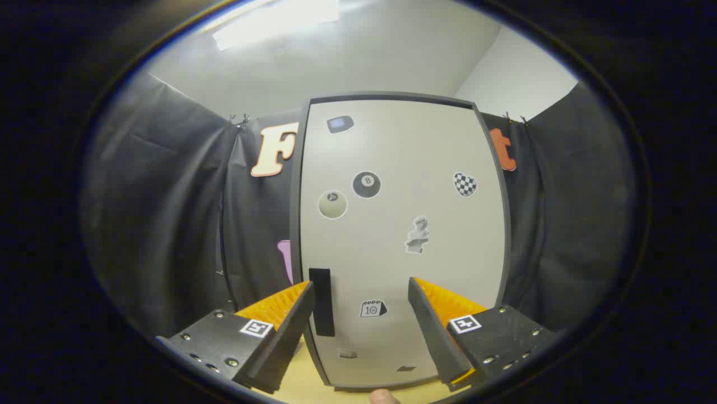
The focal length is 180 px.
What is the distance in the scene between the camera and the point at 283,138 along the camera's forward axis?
71.3cm

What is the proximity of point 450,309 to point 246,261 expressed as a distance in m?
0.823

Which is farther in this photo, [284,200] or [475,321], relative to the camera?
[284,200]

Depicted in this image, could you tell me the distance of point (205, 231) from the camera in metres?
0.601

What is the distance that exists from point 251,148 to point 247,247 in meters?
0.526

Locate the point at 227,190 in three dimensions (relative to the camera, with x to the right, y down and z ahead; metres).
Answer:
(-0.635, -0.102, 0.689)

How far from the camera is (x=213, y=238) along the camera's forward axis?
643mm

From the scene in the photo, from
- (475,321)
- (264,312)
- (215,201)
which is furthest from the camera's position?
(215,201)

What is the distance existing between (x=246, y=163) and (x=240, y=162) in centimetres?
3.9

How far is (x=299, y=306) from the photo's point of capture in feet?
0.334

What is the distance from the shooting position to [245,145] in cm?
72.3

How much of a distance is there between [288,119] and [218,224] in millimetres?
674

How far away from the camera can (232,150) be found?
71.9cm

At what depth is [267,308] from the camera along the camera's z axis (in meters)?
0.088

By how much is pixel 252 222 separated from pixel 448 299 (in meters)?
0.777

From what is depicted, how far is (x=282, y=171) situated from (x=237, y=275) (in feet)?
1.914

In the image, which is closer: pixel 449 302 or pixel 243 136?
pixel 449 302

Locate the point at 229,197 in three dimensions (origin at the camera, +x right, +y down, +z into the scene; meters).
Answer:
(-0.611, -0.062, 0.683)

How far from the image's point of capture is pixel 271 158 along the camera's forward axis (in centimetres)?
70.2

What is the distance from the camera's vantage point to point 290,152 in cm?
70.2

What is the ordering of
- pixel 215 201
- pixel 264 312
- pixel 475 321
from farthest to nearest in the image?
pixel 215 201 > pixel 264 312 > pixel 475 321

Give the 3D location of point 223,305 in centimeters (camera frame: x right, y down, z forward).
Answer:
(-73.9, 58.3, 62.2)

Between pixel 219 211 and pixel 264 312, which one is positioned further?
pixel 219 211
